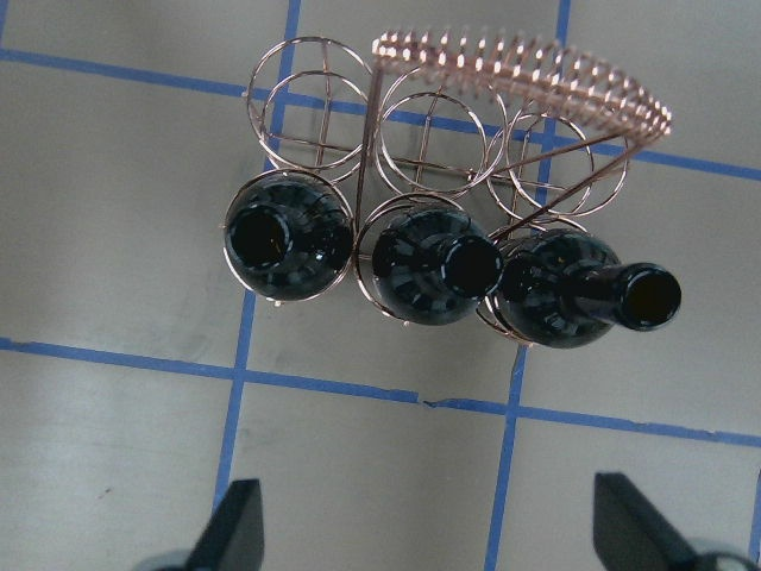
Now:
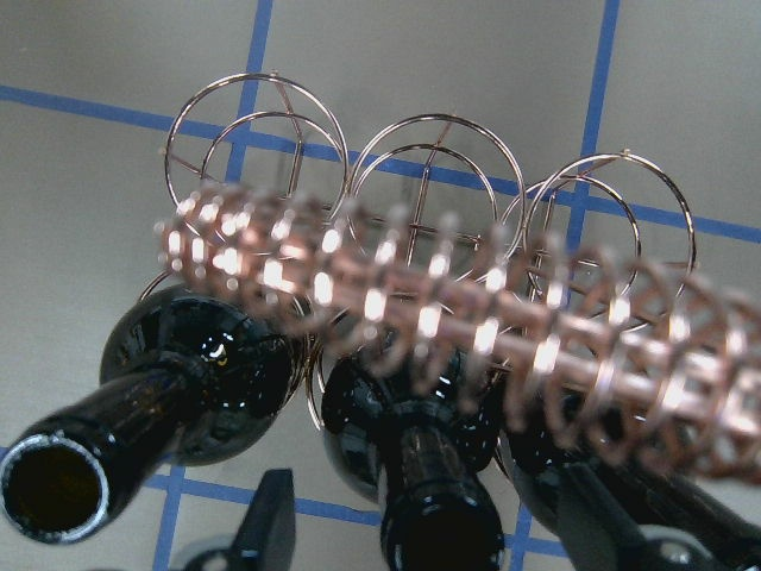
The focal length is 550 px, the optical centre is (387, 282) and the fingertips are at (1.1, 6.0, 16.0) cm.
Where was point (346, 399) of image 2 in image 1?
[390, 251]
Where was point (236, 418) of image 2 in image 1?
[314, 265]
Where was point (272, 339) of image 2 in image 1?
[340, 212]
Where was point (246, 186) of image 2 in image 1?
[287, 135]
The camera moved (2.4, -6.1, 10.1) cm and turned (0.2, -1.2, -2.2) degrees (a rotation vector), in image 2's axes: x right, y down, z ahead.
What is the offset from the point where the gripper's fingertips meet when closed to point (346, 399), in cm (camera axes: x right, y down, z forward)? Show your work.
In image 1: (390, 251)
Lens distortion: small
Without the rotation = (390, 251) rotated by (-0.2, 1.2, 2.2) degrees = (403, 253)
Shift in y = 253 - 399 = -146 px
Pixels from centre = 253 - 282 = -29 px
Depth = (focal length * move down - pixels from centre * move ahead) / shift = (550 * (-6.1) - (-29) * 10.1) / (-146) = (-3355 - (-292.9)) / (-146) = -3062.1 / (-146) = 21.0 cm
Right of the camera = (x - centre x) * depth / focal length = (346 - 387) * 21.0 / 550 = -1.6 cm
Down from the camera = (y - centre y) * depth / focal length = (399 - 282) * 21.0 / 550 = 4.5 cm
From the fingertips = (right, down, depth) - fingertips = (-1.6, 4.5, 21.0) - (1.1, 6.0, 16.0) = (-2.7, -1.5, 5.0) cm
Would closing now pinch that exact spot? no
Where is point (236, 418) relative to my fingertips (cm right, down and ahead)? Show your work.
In image 1: (314, 265)
Lens distortion: small
Without the rotation = (314, 265) rotated by (-0.2, 1.2, 2.2) degrees = (326, 264)
Shift in y = 264 - 418 = -154 px
Pixels from centre = 264 - 282 = -18 px
Depth = (focal length * move down - pixels from centre * move ahead) / shift = (550 * (-6.1) - (-18) * 10.1) / (-154) = (-3355 - (-181.8)) / (-154) = -3173.2 / (-154) = 20.6 cm
Right of the camera = (x - centre x) * depth / focal length = (236 - 387) * 20.6 / 550 = -5.7 cm
Down from the camera = (y - centre y) * depth / focal length = (418 - 282) * 20.6 / 550 = 5.1 cm
From the fingertips = (right, down, depth) - fingertips = (-5.7, 5.1, 20.6) - (1.1, 6.0, 16.0) = (-6.8, -0.9, 4.6) cm
Would closing now pinch that exact spot? no
